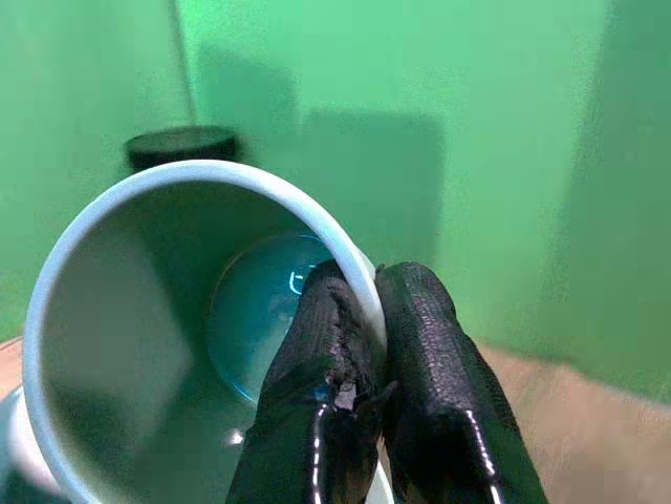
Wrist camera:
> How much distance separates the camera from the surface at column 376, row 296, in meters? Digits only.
0.076
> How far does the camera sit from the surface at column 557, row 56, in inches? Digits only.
9.8
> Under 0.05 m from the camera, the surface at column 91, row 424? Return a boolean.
False
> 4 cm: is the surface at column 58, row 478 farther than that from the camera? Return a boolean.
True
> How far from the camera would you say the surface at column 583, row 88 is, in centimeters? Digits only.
24.9
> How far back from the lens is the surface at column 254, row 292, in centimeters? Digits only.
13.8
